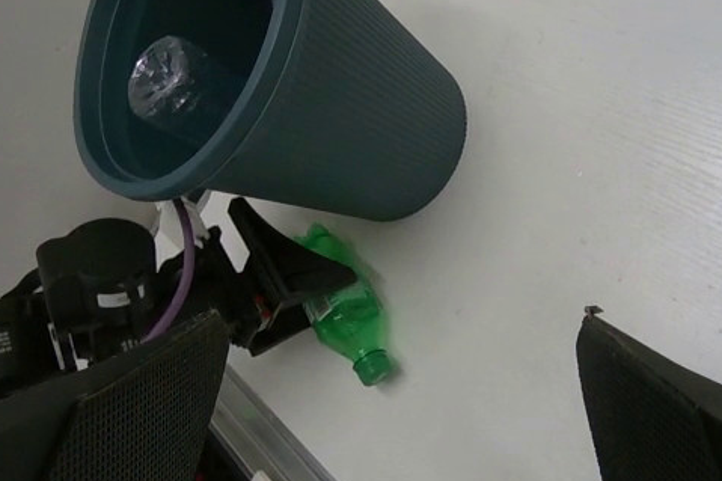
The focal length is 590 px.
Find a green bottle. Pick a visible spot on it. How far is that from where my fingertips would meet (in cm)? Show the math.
Where the fingertips would meet: at (400, 323), depth ≈ 14.9 cm
Green bottle: at (342, 320), depth ≈ 51.4 cm
Ahead = object depth − fingertip depth = 51.4 − 14.9 = 36.5 cm
Right of the fingertips ≈ -6.6 cm
Down from the fingertips ≈ 3.8 cm
Total distance = √(ahead² + right² + down²) = √(36.5² + (-6.6)² + 3.8²) = 37.3 cm
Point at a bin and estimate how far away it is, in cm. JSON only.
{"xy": [350, 98], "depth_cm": 38.3}
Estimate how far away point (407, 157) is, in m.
0.47
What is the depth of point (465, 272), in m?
0.51
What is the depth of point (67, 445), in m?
0.09
